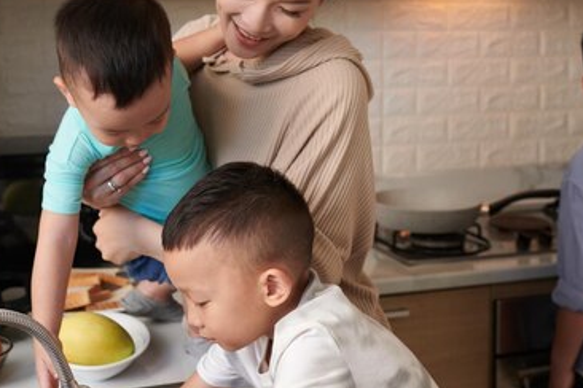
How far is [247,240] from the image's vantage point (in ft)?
4.05

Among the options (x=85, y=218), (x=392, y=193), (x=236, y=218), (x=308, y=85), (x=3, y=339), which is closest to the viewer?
(x=236, y=218)

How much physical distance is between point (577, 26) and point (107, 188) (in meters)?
2.23

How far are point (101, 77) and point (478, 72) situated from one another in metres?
2.15

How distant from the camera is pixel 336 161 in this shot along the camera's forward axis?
4.78 ft

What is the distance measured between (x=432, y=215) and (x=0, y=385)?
51.7 inches

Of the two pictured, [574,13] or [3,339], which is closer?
[3,339]

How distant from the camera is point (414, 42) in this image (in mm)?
3228

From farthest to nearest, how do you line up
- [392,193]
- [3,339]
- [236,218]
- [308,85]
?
[392,193]
[3,339]
[308,85]
[236,218]

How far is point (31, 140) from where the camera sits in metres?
2.73

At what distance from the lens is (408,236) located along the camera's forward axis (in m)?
2.84

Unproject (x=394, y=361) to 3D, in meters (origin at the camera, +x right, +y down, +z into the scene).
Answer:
(0.12, 0.20, 1.33)

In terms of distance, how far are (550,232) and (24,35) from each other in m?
1.45

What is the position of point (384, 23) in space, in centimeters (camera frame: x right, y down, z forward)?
(27, -50, 319)

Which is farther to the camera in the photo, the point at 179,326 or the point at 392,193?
the point at 392,193

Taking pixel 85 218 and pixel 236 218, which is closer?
pixel 236 218

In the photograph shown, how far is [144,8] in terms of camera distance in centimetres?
136

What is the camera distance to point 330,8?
312 centimetres

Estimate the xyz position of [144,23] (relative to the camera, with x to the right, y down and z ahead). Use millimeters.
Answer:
(-177, -206, 1347)

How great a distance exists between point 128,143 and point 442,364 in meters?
1.39

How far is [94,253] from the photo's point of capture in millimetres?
2605

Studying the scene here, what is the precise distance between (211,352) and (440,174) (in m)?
1.93

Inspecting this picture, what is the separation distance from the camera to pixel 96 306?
83.8 inches
